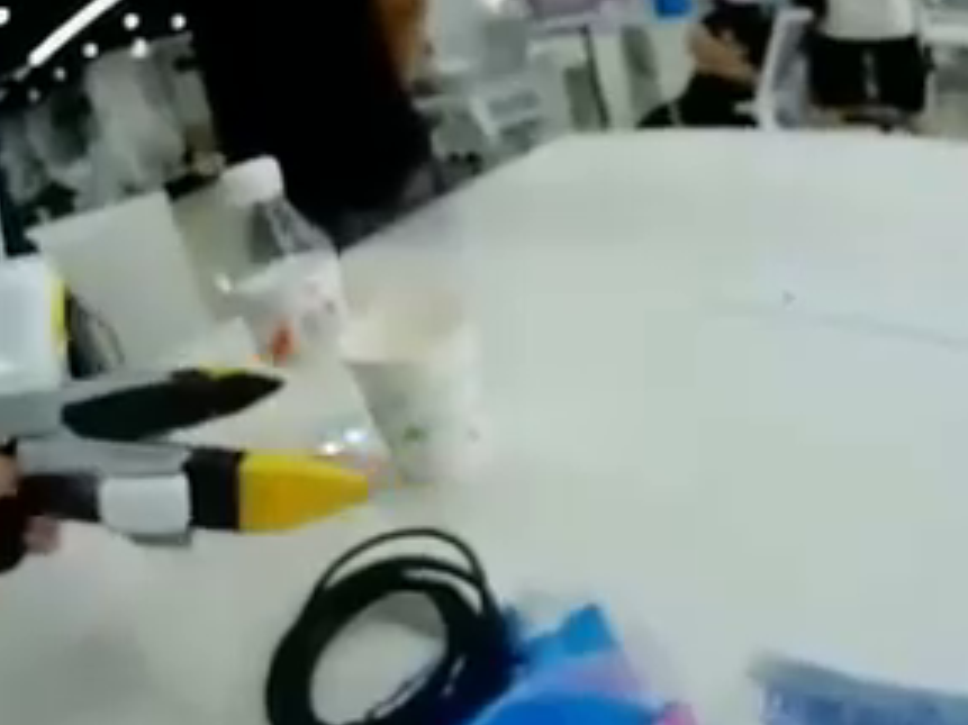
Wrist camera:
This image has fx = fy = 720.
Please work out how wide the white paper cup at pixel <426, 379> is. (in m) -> 0.059 m
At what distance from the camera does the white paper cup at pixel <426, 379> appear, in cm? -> 33.9 cm
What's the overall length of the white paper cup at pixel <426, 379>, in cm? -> 10.1 cm
